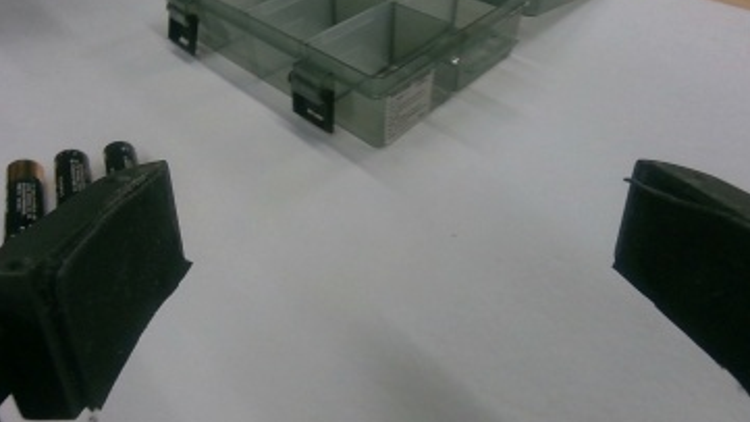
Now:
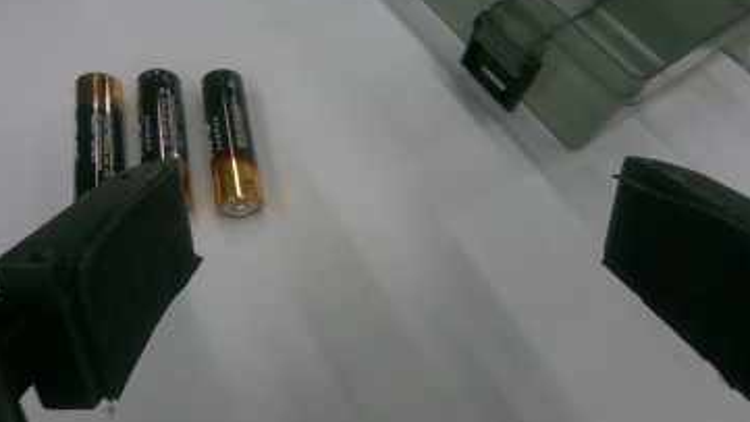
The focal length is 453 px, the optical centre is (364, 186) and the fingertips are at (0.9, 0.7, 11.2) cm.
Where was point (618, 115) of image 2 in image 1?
[386, 109]
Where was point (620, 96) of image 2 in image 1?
[377, 94]
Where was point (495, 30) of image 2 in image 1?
[300, 80]
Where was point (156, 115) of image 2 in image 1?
[70, 175]
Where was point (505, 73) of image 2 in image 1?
[316, 106]
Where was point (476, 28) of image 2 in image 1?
[291, 83]
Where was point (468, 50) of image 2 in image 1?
[294, 101]
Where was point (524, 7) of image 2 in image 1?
[314, 62]
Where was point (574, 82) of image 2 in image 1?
[364, 102]
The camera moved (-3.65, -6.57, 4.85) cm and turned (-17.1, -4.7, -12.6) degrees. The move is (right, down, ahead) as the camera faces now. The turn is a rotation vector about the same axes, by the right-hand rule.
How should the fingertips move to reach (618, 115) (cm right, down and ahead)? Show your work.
In image 1: (386, 109)
Lens distortion: small
Without the rotation = (386, 109) rotated by (17.1, 4.7, 12.6) degrees = (462, -31)
Parallax in x = 462 - 618 = -156 px
Pixels from centre = 462 - 364 = 98 px
Depth = (focal length * move right - pixels from centre * move ahead) / parallax = (453 * (-3.65) - 98 * 4.85) / (-156) = (-1653.45 - 475.3) / (-156) = -2128.75 / (-156) = 13.6 cm
Right of the camera = (x - centre x) * depth / focal length = (618 - 364) * 13.6 / 453 = 7.6 cm
Down from the camera = (y - centre y) * depth / focal length = (115 - 186) * 13.6 / 453 = -2.1 cm
From the fingertips = (right, down, depth) - fingertips = (7.6, -2.1, 13.6) - (0.9, 0.7, 11.2) = (6.7, -2.8, 2.4) cm
Would closing now pinch that exact spot? no
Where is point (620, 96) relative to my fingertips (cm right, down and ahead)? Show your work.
In image 1: (377, 94)
Lens distortion: small
Without the rotation = (377, 94) rotated by (17.1, 4.7, 12.6) degrees = (456, -51)
Parallax in x = 456 - 620 = -164 px
Pixels from centre = 456 - 364 = 92 px
Depth = (focal length * move right - pixels from centre * move ahead) / parallax = (453 * (-3.65) - 92 * 4.85) / (-164) = (-1653.45 - 446.2) / (-164) = -2099.65 / (-164) = 12.8 cm
Right of the camera = (x - centre x) * depth / focal length = (620 - 364) * 12.8 / 453 = 7.2 cm
Down from the camera = (y - centre y) * depth / focal length = (96 - 186) * 12.8 / 453 = -2.5 cm
From the fingertips = (right, down, depth) - fingertips = (7.2, -2.5, 12.8) - (0.9, 0.7, 11.2) = (6.3, -3.2, 1.6) cm
Would closing now pinch that exact spot? no
